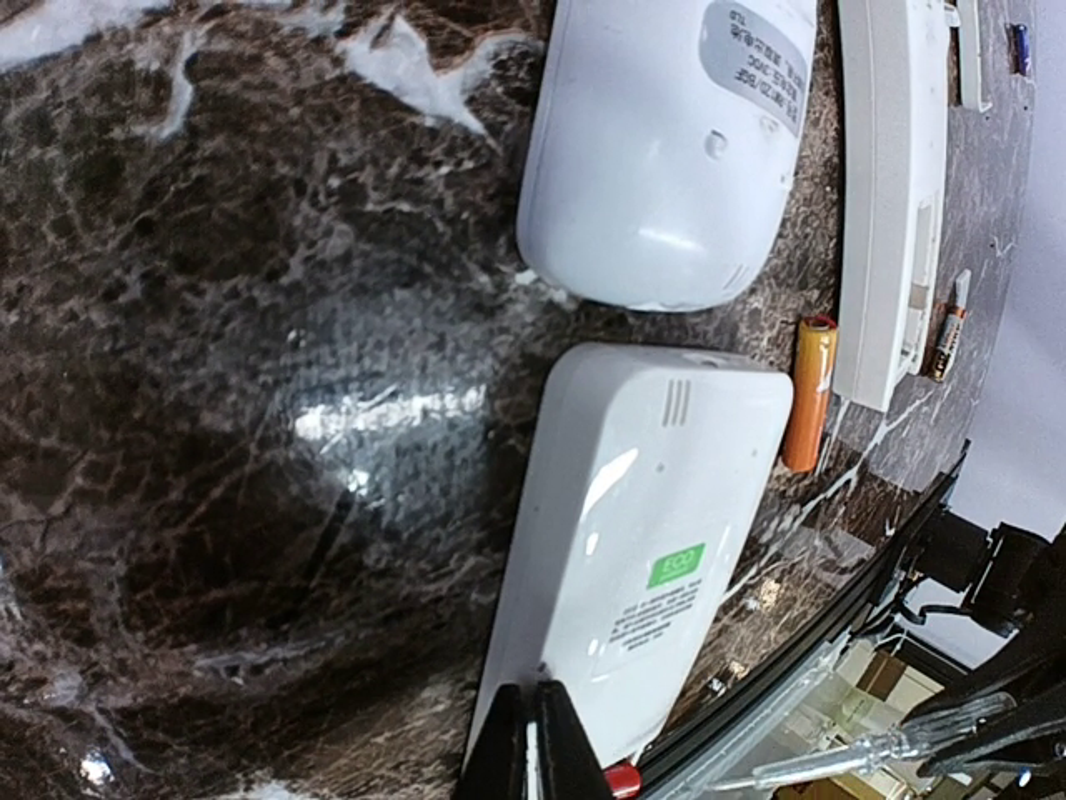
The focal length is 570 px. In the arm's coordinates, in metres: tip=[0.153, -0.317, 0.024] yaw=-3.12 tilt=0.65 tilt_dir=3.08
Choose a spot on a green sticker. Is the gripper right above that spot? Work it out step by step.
Green sticker: pixel (678, 565)
Where the gripper would land: (484, 654)
Offset right in the picture ≈ 0.032 m
Offset up in the picture ≈ 0.016 m
Picture right, in the arm's axes = (cos(yaw), sin(yaw)) = (cos(-3.12), sin(-3.12)) = (-1.000, -0.022)
Picture up, in the arm's axes = (-sin(yaw), cos(yaw)) = (0.022, -1.000)
Move = offset right × picture right + offset up × picture up = 0.032 × (-1.000, -0.022) + 0.016 × (0.022, -1.000) = (-0.032, -0.017) m
Goal = tip + move = (0.153, -0.317) + (-0.032, -0.017) = (0.121, -0.334) m
Length of the move = √((-0.032)² + (-0.017)²) = 0.036 m
Lined up (within 0.02 m)? 0.036 ≥ 0.02, so no
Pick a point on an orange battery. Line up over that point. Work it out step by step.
Orange battery: pixel (816, 345)
Where the gripper would land: (484, 654)
Offset right in the picture ≈ 0.094 m
Offset up in the picture ≈ 0.043 m
Picture right, in the arm's axes = (cos(yaw), sin(yaw)) = (cos(-3.12), sin(-3.12)) = (-1.000, -0.022)
Picture up, in the arm's axes = (-sin(yaw), cos(yaw)) = (0.022, -1.000)
Move = offset right × picture right + offset up × picture up = 0.094 × (-1.000, -0.022) + 0.043 × (0.022, -1.000) = (-0.093, -0.045) m
Goal = tip + move = (0.153, -0.317) + (-0.093, -0.045) = (0.060, -0.362) m
Length of the move = √((-0.093)² + (-0.045)²) = 0.103 m
Lined up to begin with (within 0.02 m)? 0.103 ≥ 0.02, so no
